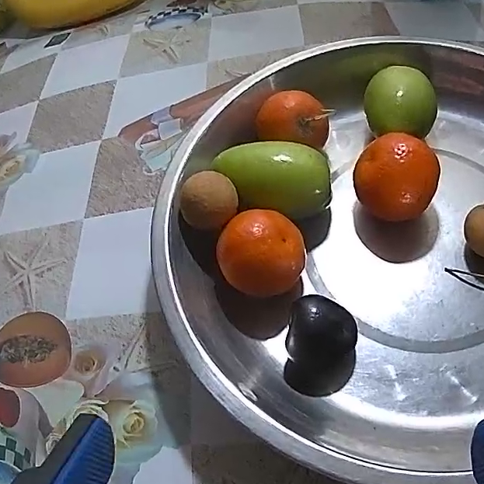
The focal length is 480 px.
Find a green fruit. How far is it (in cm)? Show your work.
Position in the image: (284, 176)
Endpoints: (213, 161), (330, 190)
Apparent size = √((330 − 213)² + (190 − 161)²) = 121 px
Physical size ≈ 5.5 cm
Distance = focal length × physical size / apparent size = 480 × 5.5 / 121 = 21.8 cm
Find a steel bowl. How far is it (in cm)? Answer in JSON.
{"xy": [448, 356], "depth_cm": 19.0}
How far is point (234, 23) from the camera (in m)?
0.32
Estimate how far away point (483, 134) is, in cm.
24.2
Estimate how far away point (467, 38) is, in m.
0.29
